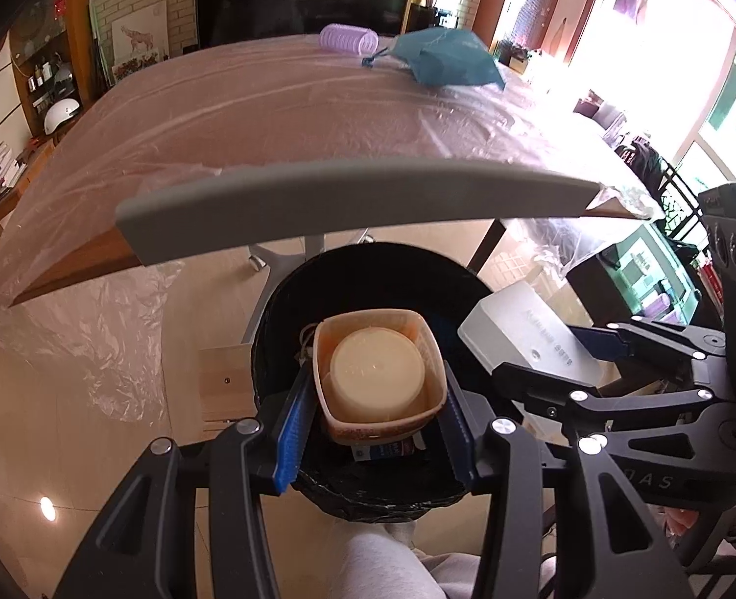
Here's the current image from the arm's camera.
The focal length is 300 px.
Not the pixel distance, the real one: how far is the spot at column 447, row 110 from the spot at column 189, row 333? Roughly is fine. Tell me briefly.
97 cm
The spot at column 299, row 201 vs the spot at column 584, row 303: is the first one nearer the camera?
yes
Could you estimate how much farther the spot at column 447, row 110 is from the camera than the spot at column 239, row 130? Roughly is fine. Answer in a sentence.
It's 5 cm deeper.
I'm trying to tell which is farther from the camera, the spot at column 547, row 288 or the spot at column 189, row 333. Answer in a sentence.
The spot at column 547, row 288 lies farther out.
